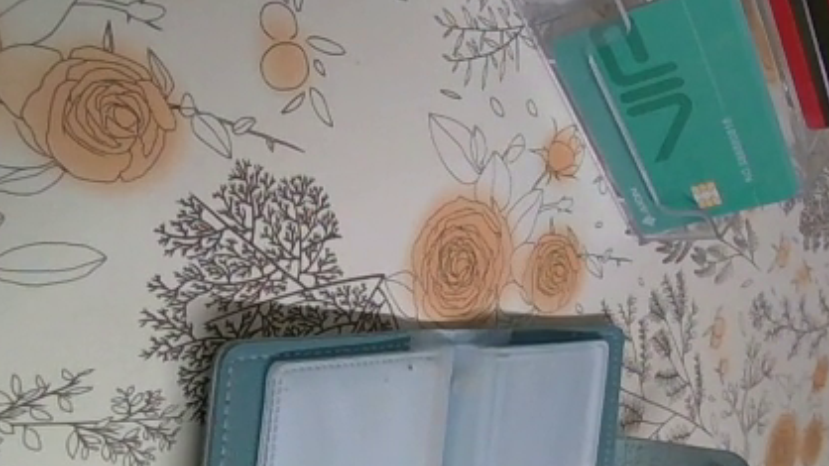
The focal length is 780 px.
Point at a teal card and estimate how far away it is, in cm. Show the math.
Pixel: (671, 96)
Opposite edges: (594, 141), (763, 85)
Apparent size = √((763 − 594)² + (141 − 85)²) = 178 px
True size ≈ 5.5 cm
Depth = focal length × true size / apparent size = 780 × 5.5 / 178 = 24.1 cm
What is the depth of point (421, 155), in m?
0.210
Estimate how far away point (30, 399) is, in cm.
14.7
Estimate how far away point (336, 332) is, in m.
0.196
